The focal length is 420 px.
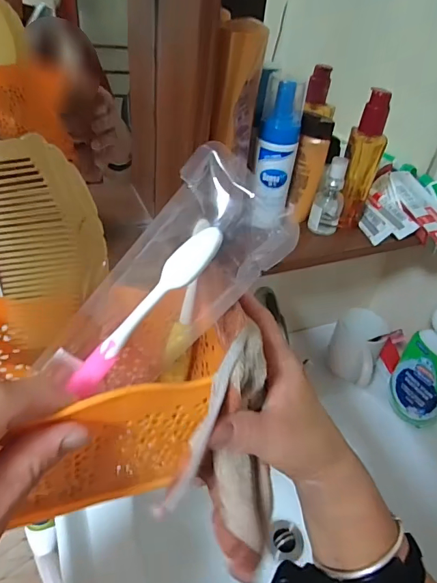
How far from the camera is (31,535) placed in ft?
1.989

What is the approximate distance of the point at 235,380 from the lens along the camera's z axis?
0.201m

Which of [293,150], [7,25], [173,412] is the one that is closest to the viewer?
[173,412]

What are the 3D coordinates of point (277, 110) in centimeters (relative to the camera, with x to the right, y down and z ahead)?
(6.0, -18.5, 43.0)

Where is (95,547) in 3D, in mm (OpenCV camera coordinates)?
(-139, 290, 477)

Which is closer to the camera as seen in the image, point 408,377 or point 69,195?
point 69,195

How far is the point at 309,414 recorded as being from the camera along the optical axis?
0.858 ft

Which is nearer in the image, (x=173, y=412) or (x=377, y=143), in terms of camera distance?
(x=173, y=412)

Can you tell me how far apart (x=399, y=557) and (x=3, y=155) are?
322mm

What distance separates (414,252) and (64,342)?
1.911ft

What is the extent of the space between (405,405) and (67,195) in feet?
1.956

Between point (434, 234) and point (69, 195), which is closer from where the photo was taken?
point (69, 195)

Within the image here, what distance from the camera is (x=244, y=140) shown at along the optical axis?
0.417 metres

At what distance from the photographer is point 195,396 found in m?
0.215

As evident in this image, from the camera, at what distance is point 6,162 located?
0.180m

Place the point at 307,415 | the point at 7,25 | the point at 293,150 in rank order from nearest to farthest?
the point at 307,415
the point at 293,150
the point at 7,25

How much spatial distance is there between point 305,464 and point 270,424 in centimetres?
3.6

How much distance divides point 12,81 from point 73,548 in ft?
1.878

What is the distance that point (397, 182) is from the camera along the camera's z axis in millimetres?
550

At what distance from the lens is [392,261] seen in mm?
690

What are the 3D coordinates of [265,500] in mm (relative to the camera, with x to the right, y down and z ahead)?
(31, 137, 276)

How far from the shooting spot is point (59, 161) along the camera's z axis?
0.619 feet

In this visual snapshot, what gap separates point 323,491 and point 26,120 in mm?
583
